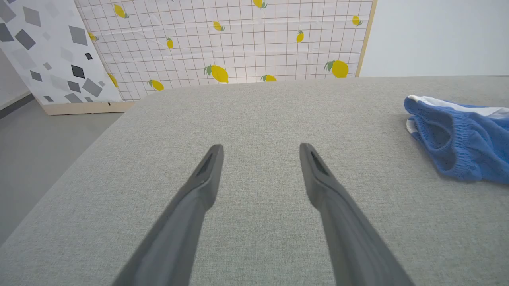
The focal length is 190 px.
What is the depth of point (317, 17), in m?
0.792
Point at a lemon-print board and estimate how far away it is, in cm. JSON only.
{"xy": [188, 43], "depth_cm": 86.1}
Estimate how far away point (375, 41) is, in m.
1.010
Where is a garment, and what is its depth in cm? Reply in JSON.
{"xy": [460, 131], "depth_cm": 19.7}
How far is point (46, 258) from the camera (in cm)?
18.3
